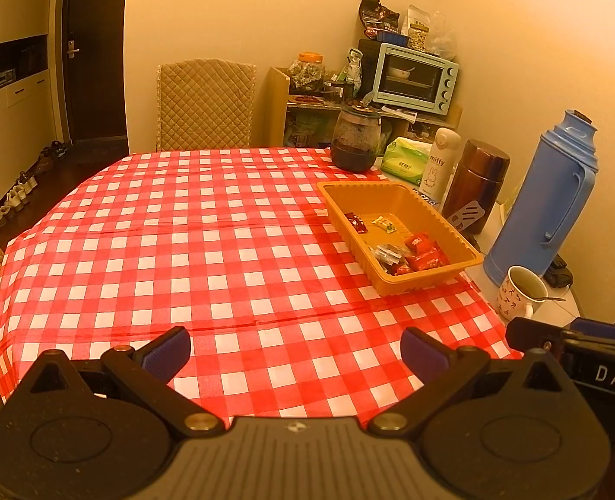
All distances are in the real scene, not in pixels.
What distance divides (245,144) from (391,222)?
985 mm

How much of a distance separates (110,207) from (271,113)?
1.02 meters

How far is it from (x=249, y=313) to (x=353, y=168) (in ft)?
1.75

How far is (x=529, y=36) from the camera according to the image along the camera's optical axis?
0.85 m

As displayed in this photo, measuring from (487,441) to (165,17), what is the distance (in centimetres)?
169.3

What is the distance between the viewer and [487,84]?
1.17 meters

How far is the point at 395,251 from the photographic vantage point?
505 mm

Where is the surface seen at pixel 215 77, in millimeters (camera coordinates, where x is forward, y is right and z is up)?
(1198, -386, 739)

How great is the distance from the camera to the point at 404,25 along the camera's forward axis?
4.237 feet

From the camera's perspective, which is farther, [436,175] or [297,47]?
[297,47]

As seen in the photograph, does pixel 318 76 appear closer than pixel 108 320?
No

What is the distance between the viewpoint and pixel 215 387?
32.8 cm

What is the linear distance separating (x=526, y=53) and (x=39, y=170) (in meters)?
3.33

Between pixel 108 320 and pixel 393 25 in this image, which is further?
pixel 393 25

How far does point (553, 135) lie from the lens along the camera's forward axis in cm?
39.6

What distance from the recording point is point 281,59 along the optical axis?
4.563 feet

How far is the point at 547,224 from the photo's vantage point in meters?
0.44

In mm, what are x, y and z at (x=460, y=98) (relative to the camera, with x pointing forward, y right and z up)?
(1377, 781, 766)

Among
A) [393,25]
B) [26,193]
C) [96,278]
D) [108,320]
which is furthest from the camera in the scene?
[26,193]

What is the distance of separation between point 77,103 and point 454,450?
358.9 centimetres

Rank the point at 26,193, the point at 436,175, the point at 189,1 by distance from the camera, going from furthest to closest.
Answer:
the point at 26,193
the point at 189,1
the point at 436,175

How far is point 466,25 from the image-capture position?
116.6 cm

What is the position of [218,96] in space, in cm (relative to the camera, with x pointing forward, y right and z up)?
(124.5, -37.8, 66.5)
